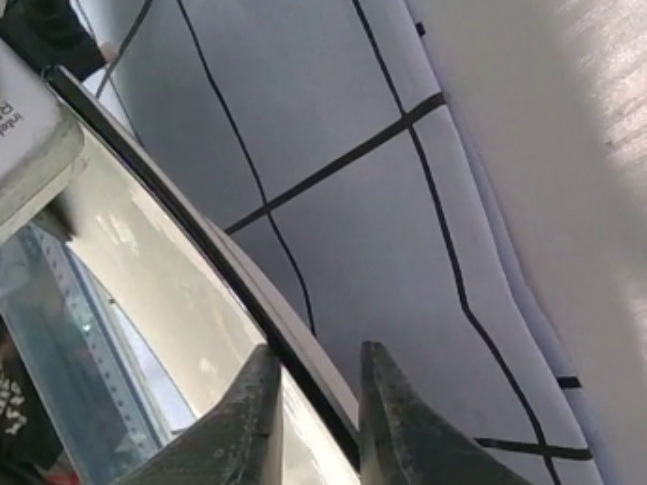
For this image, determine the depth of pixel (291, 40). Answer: 0.195 m
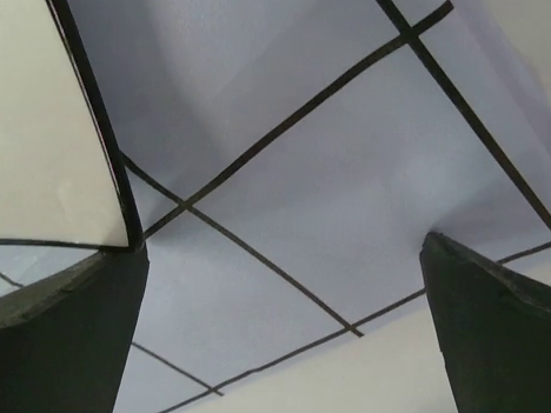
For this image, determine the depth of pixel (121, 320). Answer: 0.127 m
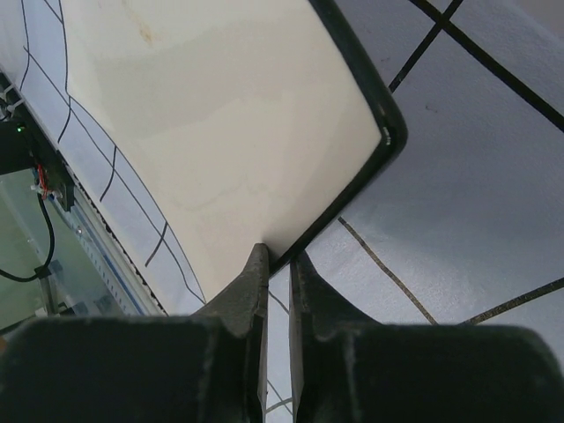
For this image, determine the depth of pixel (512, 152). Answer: 0.103 m
